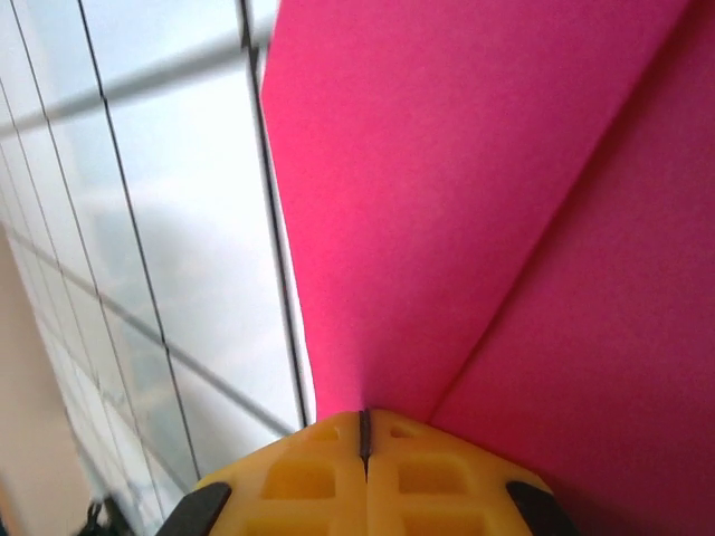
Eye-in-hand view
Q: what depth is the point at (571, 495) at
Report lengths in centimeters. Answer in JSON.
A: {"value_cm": 6.4}
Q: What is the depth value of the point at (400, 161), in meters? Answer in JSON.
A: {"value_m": 0.070}
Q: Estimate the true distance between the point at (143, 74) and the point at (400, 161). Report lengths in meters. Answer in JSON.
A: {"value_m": 0.100}
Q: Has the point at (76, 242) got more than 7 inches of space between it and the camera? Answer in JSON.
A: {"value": true}
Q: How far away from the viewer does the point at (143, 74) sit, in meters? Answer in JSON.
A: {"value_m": 0.128}
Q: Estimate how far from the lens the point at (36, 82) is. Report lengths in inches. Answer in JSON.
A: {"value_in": 8.7}
